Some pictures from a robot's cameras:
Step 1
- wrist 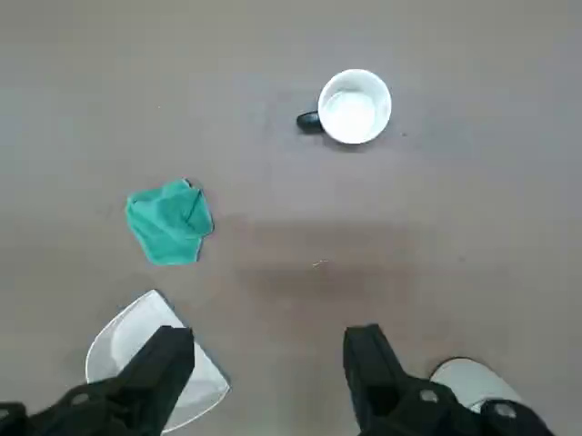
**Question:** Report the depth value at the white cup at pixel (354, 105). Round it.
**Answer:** 0.53 meters or so.

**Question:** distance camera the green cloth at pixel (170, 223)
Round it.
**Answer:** Roughly 0.55 meters.

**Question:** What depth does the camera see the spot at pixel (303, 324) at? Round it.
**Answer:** It's 0.61 meters away.

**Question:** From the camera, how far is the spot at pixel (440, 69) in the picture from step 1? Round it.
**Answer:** The depth is 0.52 meters.

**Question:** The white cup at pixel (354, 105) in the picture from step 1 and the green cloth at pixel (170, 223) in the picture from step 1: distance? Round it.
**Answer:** I'd say 0.33 meters.

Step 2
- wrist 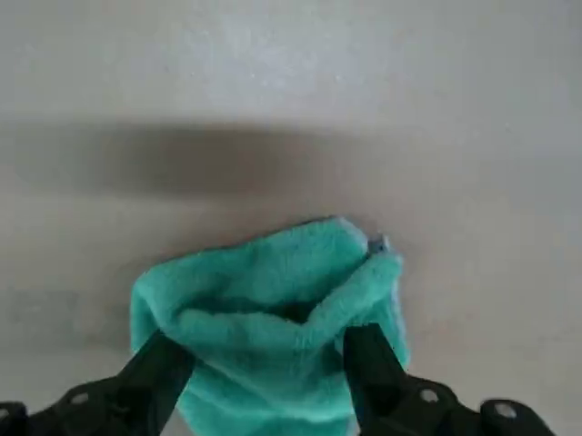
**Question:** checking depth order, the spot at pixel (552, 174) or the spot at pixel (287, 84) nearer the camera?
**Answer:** The spot at pixel (287, 84) is closer.

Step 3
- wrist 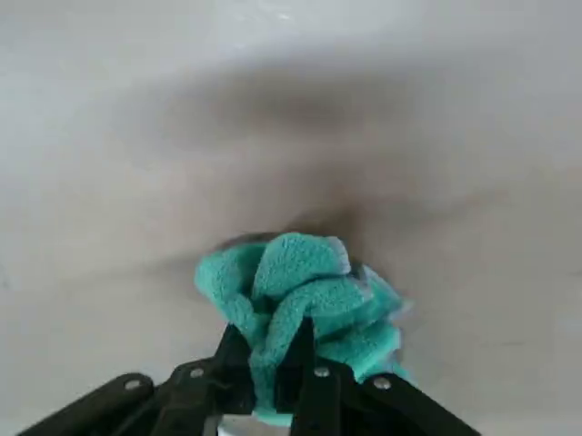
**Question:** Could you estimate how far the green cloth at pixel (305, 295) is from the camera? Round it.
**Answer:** The green cloth at pixel (305, 295) sits about 0.13 meters away.

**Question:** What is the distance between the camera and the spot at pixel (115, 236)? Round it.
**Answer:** The spot at pixel (115, 236) sits about 0.19 meters away.

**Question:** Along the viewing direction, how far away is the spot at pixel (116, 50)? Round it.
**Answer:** It's about 0.15 meters away.

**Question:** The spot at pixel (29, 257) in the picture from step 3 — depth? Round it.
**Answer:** Maybe 0.20 meters.

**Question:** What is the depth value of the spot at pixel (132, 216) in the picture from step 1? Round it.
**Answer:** It's about 0.55 meters away.

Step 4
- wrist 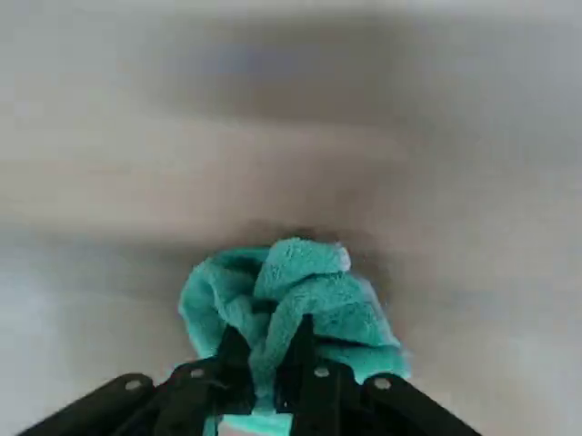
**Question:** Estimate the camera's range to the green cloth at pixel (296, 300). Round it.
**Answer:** Its depth is about 0.13 meters.

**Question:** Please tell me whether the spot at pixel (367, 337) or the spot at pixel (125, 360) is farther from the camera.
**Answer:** That would be the spot at pixel (125, 360).

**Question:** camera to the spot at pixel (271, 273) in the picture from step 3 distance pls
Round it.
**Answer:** That's 0.14 meters.

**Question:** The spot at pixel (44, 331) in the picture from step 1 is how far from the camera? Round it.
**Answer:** Looks like 0.63 meters.

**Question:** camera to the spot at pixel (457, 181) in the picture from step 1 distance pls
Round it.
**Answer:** Around 0.55 meters.

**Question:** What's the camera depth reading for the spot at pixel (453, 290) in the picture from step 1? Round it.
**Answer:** Approximately 0.58 meters.

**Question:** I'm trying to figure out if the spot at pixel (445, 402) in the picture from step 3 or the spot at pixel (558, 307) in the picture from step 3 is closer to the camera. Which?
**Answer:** Going with the spot at pixel (558, 307) in the picture from step 3.

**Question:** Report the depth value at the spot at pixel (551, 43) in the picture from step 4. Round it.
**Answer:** Roughly 0.11 meters from the viewpoint.

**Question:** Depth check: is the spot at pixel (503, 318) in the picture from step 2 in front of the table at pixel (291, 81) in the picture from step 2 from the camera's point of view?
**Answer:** No.

